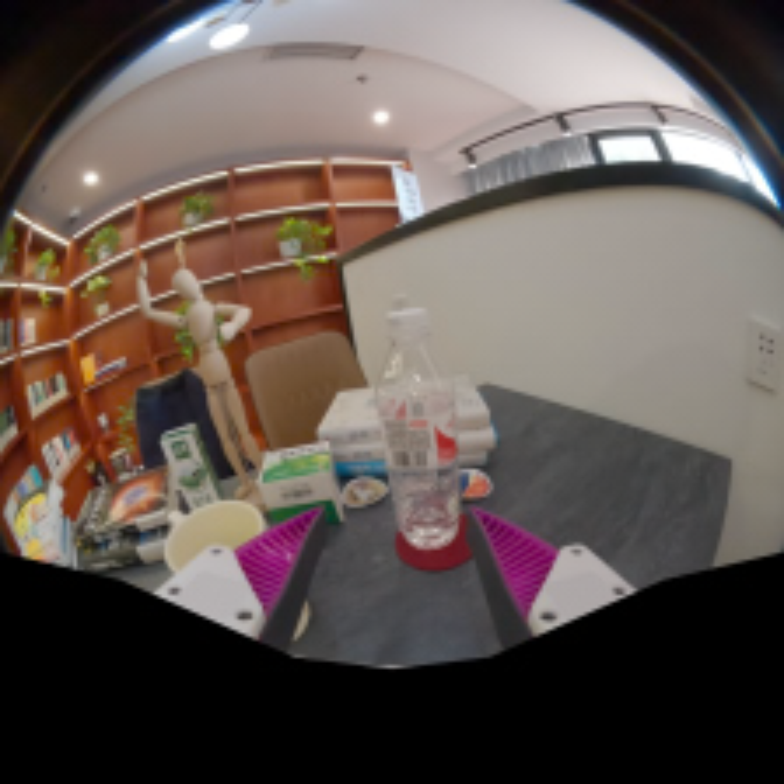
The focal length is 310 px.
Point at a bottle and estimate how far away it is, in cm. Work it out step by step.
Pixel: (414, 404)
Opposite edges: (384, 425), (454, 421)
Apparent size = sqrt((454 - 384)**2 + (425 - 421)**2) = 70 px
True size ~ 5.2 cm
Distance from the camera = focal length * true size / apparent size = 310 * 5.2 / 70 = 23.0 cm
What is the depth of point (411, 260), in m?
0.815
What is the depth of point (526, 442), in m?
0.430
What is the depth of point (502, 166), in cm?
208.6
